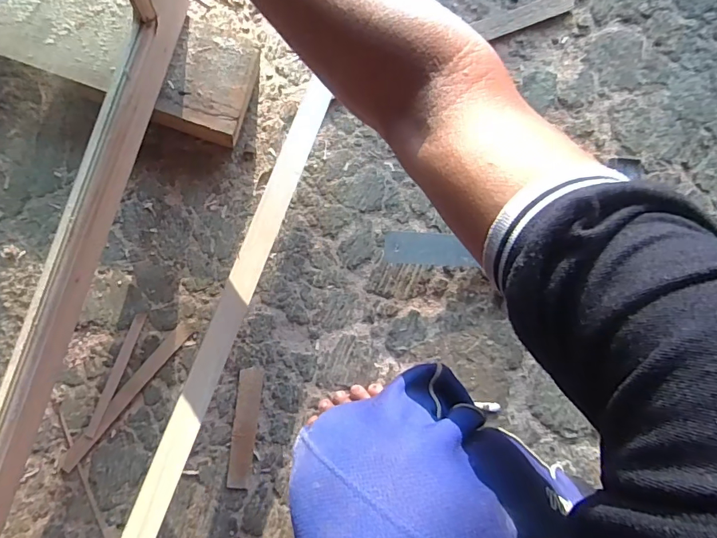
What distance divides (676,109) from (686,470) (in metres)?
0.68

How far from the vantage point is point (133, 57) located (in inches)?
17.14

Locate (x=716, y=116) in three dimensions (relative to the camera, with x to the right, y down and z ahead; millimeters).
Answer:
(492, -212, 686)

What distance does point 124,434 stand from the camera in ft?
1.81

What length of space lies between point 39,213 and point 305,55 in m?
0.42

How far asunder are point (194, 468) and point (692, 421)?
548 millimetres

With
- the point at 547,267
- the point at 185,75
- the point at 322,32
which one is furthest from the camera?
the point at 185,75

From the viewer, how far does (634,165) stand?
0.66m

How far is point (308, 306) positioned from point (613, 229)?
0.44 metres

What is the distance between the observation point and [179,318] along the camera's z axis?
1.848 feet

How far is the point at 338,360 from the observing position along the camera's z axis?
1.966 feet

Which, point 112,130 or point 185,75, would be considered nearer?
point 112,130

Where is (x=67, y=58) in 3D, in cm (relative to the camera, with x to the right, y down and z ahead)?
(-32.7, -23.6, 48.2)

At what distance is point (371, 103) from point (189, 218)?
35.3 centimetres

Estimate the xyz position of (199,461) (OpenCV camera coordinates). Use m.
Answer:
(-0.203, 0.245, 0.563)

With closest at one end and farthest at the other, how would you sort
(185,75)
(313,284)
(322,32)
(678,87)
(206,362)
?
(322,32)
(206,362)
(185,75)
(313,284)
(678,87)

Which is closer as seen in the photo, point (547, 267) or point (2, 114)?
point (547, 267)

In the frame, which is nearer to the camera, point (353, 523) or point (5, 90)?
point (353, 523)

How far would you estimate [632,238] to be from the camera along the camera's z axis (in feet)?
0.65

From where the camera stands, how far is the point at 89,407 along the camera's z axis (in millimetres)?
542

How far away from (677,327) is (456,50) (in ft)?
0.58

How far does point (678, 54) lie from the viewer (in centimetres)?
68.2

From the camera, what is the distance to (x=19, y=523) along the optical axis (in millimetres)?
522
